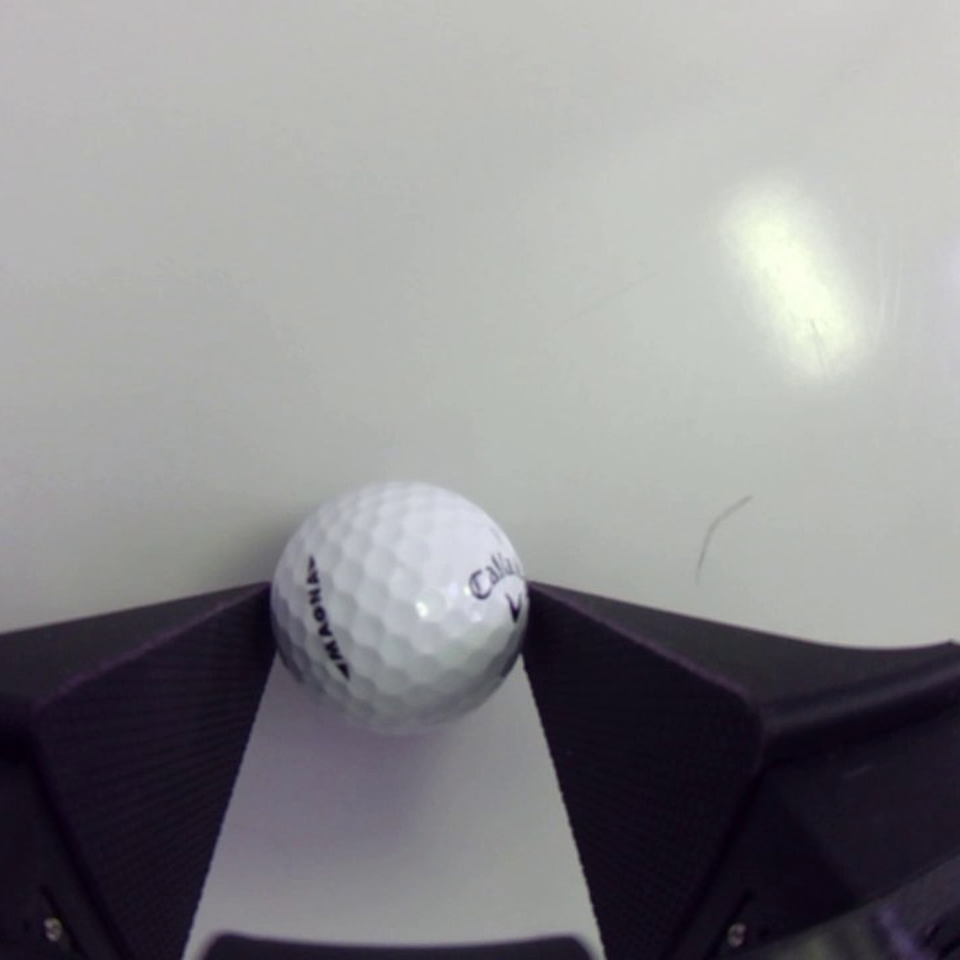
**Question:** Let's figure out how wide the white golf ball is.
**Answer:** 49 mm

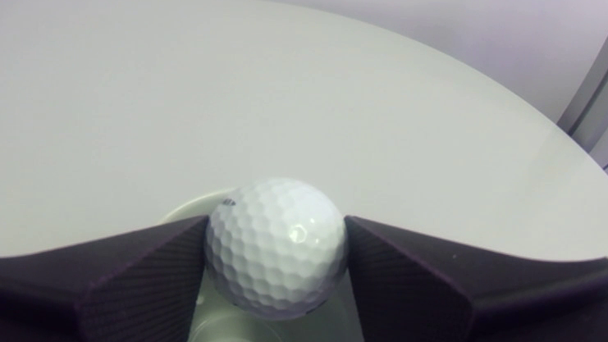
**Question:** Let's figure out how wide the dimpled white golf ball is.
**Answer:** 48 mm

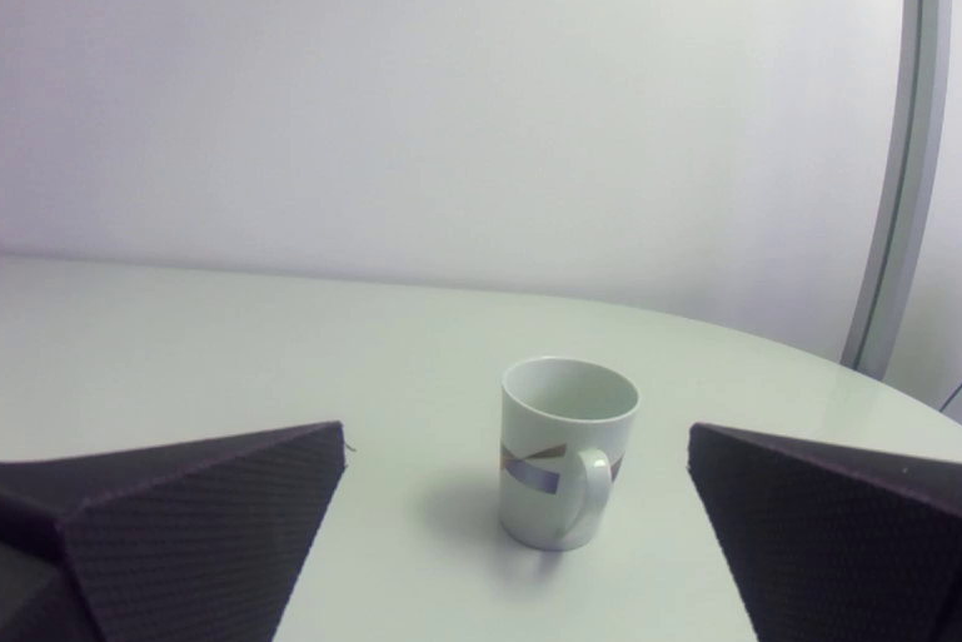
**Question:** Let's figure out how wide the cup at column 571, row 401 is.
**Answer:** 68 mm

